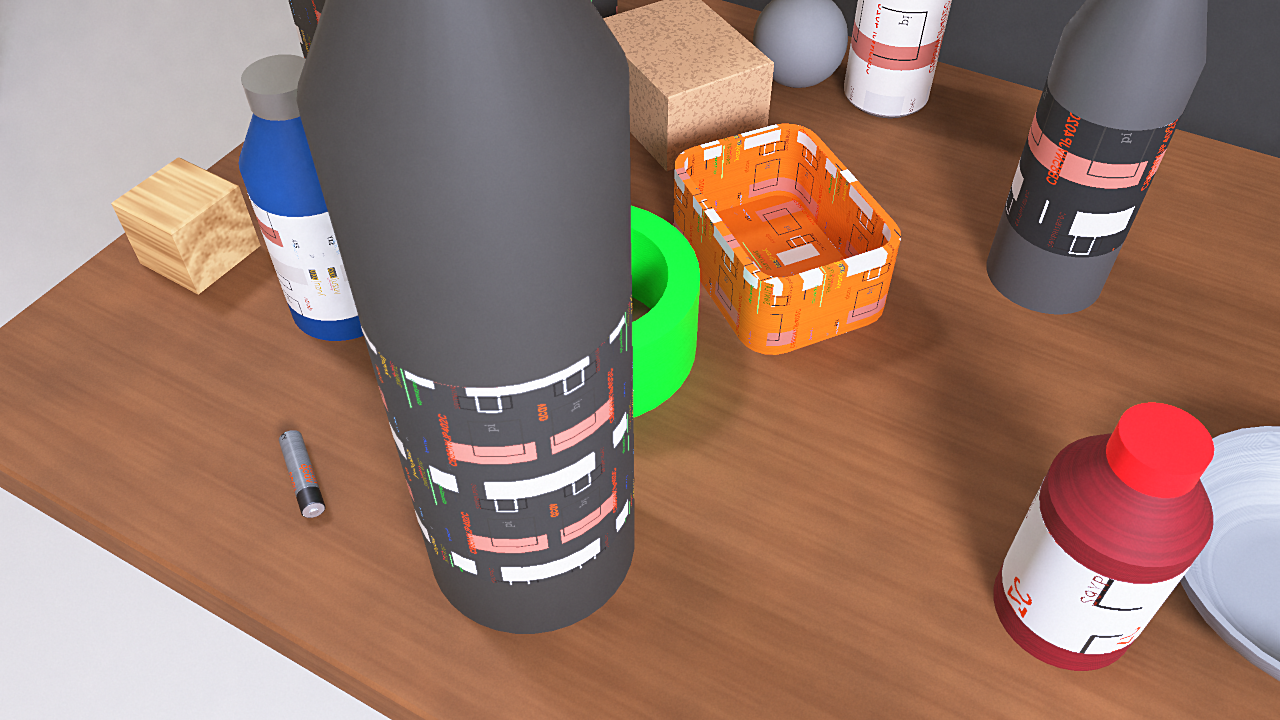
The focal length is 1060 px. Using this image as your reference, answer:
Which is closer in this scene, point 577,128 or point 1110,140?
point 577,128

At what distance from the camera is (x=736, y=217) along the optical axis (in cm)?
59.2

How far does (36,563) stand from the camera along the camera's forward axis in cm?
133.7

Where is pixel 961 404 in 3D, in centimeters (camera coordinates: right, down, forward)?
(15.4, 2.1, 50.7)

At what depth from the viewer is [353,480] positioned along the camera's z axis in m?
0.479

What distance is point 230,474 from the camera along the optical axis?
1.578 ft

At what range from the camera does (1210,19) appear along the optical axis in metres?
0.738

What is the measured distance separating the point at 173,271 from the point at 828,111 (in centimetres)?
39.3

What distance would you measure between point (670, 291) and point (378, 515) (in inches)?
6.50

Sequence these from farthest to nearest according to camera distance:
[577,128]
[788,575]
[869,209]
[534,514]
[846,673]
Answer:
[869,209]
[788,575]
[846,673]
[534,514]
[577,128]

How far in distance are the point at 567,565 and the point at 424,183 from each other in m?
0.187

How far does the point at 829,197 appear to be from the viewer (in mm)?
564

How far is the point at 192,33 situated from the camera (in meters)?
2.145

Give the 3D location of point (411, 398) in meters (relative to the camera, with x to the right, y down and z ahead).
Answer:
(-0.070, 0.012, 0.327)

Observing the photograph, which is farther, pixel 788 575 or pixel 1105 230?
pixel 1105 230

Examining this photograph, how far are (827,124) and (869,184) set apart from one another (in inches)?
2.38

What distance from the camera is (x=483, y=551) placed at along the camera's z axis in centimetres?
38.3

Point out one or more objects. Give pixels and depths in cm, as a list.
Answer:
- box [690, 77]: 59.7 cm
- tray [784, 236]: 58.1 cm
